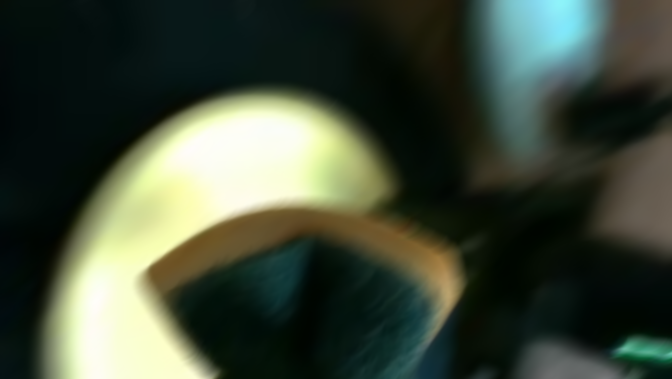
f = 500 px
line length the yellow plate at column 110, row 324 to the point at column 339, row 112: 0.160 meters.
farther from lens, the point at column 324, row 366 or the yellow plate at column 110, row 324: The yellow plate at column 110, row 324.
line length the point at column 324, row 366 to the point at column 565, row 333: 0.160 meters.
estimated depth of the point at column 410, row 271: 0.096 meters.
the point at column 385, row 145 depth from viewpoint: 0.305 meters.
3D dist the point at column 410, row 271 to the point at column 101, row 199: 0.143 meters.
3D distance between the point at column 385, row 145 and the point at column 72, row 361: 0.203 meters.
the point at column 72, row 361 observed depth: 0.182 meters.
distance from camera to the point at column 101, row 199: 0.191 meters.
